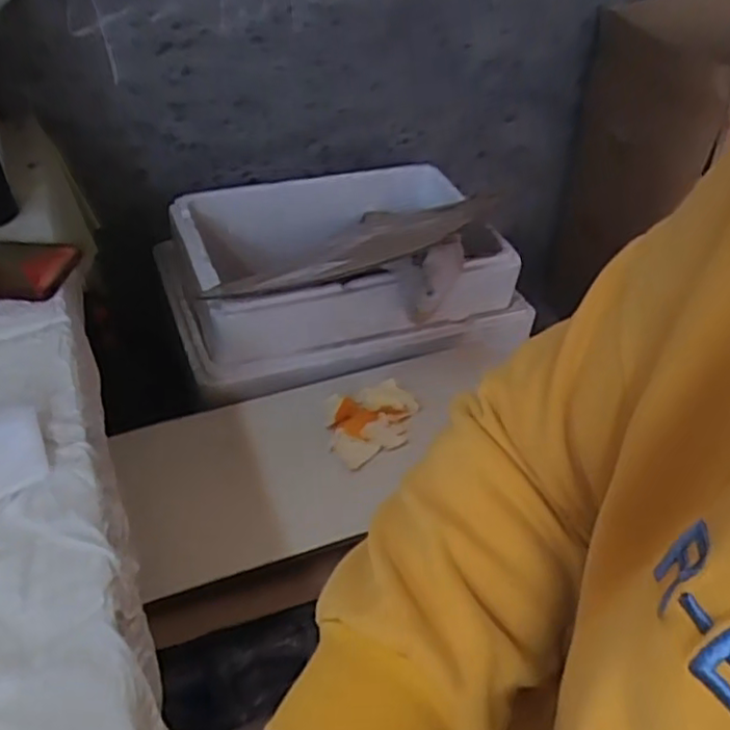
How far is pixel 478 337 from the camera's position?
36.38 inches

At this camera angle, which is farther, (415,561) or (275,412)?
(275,412)

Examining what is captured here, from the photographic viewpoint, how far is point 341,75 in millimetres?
951

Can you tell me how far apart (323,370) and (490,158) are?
55.3 centimetres

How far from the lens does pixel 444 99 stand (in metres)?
1.026

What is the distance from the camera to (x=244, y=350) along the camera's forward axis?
2.761ft

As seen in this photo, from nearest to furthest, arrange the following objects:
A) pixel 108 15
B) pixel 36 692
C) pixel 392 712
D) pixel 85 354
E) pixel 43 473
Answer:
pixel 392 712, pixel 36 692, pixel 43 473, pixel 85 354, pixel 108 15

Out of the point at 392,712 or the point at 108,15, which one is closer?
the point at 392,712

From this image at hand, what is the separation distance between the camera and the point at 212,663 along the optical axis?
65.4 centimetres

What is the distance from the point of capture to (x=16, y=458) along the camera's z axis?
0.448 meters

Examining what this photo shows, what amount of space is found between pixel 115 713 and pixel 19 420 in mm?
214

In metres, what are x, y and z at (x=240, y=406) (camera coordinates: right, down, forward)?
(-0.149, 0.049, 0.819)

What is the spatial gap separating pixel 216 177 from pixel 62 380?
58.0cm

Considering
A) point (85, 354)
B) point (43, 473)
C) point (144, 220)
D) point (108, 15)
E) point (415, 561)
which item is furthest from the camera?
point (144, 220)

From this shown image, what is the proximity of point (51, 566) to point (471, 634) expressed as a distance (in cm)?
26.1

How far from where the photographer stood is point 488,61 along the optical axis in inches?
40.25

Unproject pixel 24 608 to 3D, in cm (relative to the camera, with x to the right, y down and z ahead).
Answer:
(-19.3, 13.8, 38.8)

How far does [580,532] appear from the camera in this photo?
30.4 centimetres

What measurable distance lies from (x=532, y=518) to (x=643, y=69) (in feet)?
3.161

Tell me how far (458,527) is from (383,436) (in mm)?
460

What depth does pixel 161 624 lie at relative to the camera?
619mm

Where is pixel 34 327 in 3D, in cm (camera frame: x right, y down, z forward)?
(-26.7, -3.1, 55.4)

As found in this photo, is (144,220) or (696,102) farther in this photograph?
(696,102)
